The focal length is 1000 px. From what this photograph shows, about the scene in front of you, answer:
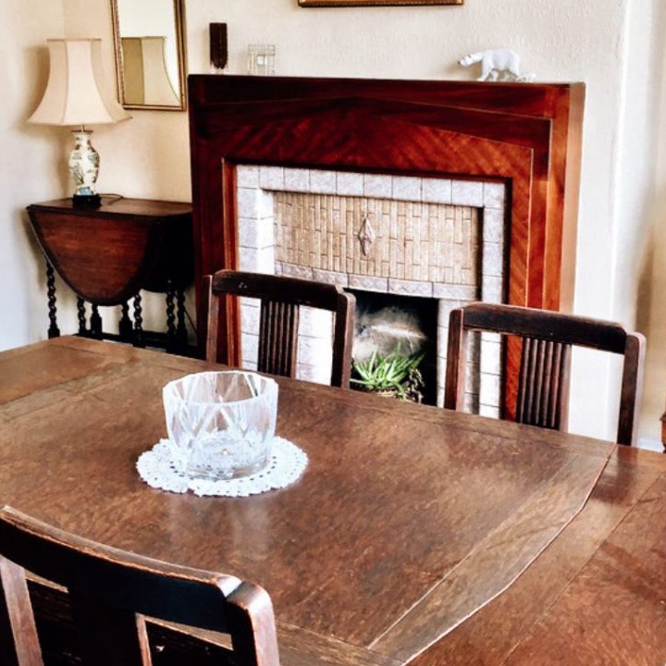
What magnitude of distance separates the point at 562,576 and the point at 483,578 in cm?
10

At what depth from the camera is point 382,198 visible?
11.0 ft

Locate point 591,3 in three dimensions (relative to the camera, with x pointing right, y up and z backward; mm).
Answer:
(797, 1016, -3026)

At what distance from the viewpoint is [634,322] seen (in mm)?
3471

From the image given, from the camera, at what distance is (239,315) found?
3742mm

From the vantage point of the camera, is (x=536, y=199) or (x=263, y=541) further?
(x=536, y=199)

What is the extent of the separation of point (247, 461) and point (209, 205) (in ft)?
7.14

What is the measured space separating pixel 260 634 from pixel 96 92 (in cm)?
349

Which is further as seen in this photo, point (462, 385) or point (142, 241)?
point (142, 241)

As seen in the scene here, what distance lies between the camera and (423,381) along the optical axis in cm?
359

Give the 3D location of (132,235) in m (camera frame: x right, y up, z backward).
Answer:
(-0.78, 0.38, -3.92)

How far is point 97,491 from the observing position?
5.16 feet

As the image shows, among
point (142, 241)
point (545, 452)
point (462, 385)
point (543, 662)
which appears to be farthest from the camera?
point (142, 241)

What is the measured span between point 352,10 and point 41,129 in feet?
5.44

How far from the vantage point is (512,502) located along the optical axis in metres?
1.52

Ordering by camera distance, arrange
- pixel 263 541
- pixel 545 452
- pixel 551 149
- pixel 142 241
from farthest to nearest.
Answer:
pixel 142 241, pixel 551 149, pixel 545 452, pixel 263 541

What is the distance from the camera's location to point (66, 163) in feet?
14.9

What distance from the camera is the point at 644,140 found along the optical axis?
3.28 metres

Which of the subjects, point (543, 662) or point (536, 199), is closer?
point (543, 662)

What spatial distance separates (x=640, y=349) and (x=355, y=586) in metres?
0.79

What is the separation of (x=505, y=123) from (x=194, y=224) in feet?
4.19

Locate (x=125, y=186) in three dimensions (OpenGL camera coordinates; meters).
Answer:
(-0.91, 0.64, -4.41)

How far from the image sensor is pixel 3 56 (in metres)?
4.18
